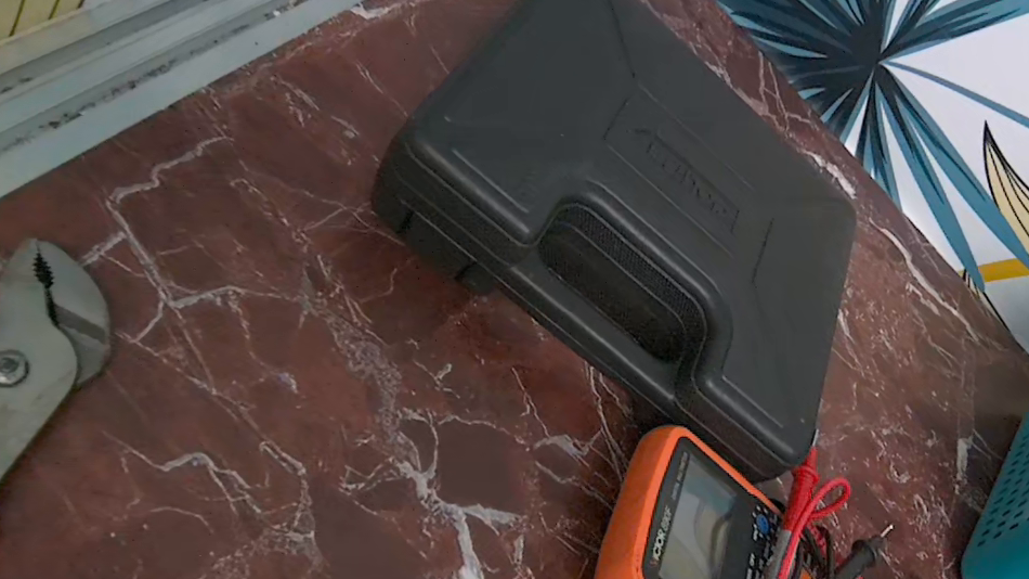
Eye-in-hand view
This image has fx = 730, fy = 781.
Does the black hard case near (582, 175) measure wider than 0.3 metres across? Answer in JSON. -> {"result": false}
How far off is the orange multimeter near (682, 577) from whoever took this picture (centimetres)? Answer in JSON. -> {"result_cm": 30.0}
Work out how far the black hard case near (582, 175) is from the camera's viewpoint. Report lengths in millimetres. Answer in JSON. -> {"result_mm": 333}
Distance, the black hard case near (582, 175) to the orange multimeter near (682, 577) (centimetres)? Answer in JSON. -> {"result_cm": 16.9}
